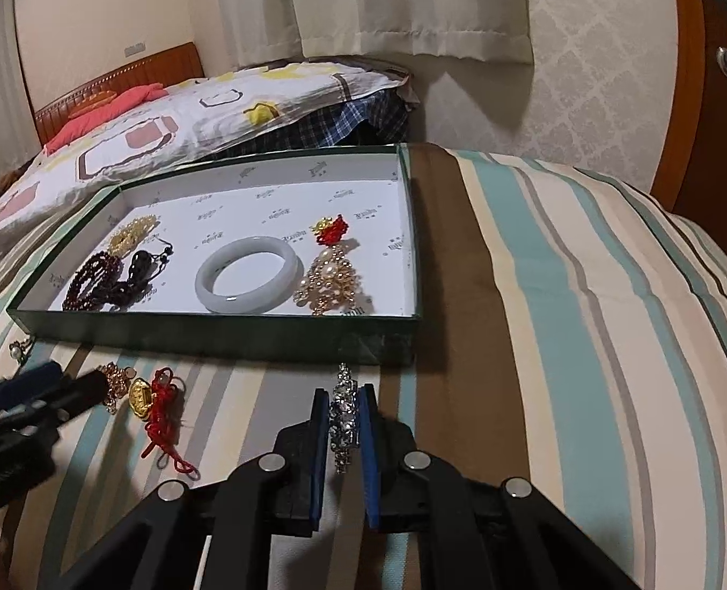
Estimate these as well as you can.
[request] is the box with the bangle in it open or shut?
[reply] it's open, so you can see what's inside.
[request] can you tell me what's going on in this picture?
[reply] a black gripper is holding a sparkly silver piece of jewellery over a striped cloth, in front of a shallow box with a bangle and other jewellery in it, with a bed in the background.
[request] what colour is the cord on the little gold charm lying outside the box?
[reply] the cord is red.
[request] What distance separates the silver crystal brooch at (344, 414) from the camera?
[reply] That's 4.4 in.
